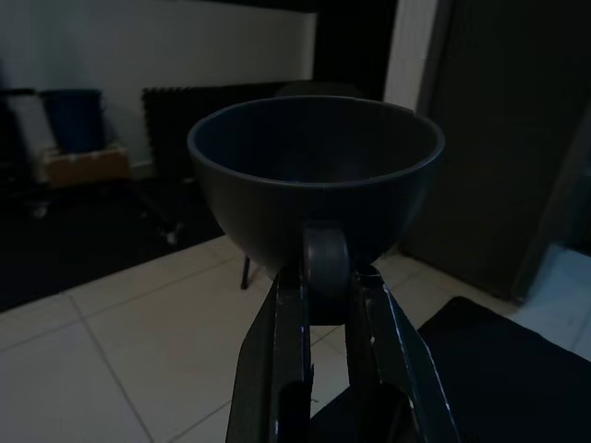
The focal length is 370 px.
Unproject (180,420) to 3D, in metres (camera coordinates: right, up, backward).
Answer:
(-0.249, -0.429, -0.792)

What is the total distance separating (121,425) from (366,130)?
2.841 feet

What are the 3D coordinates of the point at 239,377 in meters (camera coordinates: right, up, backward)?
(-0.011, -0.029, -0.069)

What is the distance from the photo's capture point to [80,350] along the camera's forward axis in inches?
35.37

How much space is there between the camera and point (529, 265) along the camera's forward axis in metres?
1.146

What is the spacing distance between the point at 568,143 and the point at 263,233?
1.154 meters

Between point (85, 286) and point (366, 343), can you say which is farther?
point (85, 286)

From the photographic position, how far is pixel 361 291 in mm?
80

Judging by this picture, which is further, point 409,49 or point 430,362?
point 409,49

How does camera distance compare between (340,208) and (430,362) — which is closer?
(430,362)

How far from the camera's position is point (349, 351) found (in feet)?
0.280

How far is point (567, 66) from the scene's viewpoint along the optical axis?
0.917 meters

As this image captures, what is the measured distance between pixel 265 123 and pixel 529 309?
1400 mm

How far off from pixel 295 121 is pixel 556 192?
1121 mm

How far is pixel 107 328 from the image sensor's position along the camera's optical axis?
95.9cm

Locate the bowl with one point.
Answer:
(314, 176)

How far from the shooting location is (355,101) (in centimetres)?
17.0

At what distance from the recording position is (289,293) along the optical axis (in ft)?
0.265
